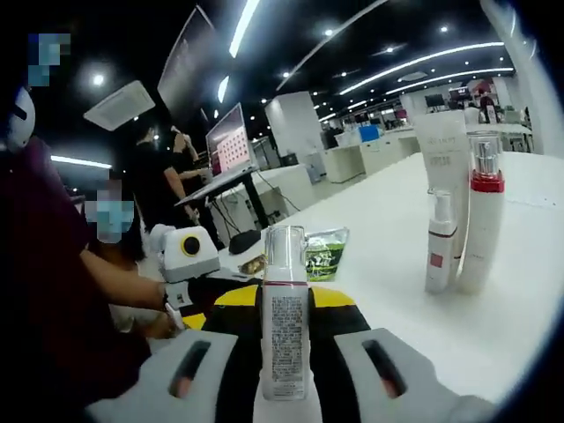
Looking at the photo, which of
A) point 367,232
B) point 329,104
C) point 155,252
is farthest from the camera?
point 329,104

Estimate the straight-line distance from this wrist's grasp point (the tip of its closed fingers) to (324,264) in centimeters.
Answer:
17.6

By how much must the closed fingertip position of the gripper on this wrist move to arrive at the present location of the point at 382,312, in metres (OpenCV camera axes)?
(0.098, 0.064, 0.039)

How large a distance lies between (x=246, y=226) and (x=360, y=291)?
1.744m

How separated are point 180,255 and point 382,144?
9.323 feet

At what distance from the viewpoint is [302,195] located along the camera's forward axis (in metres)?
2.183

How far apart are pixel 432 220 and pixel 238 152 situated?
65.7 cm

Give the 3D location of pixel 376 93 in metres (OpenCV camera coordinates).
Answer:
(2.552, -3.187, 4.049)

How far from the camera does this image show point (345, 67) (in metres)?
3.357

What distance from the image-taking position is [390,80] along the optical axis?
3619mm

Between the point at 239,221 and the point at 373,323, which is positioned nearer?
the point at 373,323

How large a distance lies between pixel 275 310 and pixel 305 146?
4828 mm

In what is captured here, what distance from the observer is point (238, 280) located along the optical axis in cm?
21.0

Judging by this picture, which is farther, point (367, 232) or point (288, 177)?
point (288, 177)

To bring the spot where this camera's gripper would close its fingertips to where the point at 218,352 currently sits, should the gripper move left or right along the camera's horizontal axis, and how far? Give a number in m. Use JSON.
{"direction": "left", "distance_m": 0.036}

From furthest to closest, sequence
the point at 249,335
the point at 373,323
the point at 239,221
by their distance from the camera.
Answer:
the point at 239,221 > the point at 373,323 > the point at 249,335

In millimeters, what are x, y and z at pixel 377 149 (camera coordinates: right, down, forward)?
(1379, -874, 2457)

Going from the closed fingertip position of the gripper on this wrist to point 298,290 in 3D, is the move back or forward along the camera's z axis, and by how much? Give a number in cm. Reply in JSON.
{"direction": "back", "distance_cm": 2.0}

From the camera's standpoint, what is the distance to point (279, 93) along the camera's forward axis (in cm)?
436.9

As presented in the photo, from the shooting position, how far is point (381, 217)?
0.367 meters

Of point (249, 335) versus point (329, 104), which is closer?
point (249, 335)

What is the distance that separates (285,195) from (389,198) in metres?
1.692

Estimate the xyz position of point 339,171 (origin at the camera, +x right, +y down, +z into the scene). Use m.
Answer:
(1.024, -0.686, 3.377)

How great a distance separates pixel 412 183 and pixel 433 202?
1.395 feet

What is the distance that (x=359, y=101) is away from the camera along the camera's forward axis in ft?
14.365

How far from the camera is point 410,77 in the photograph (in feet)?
10.351

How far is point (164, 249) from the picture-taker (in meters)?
0.181
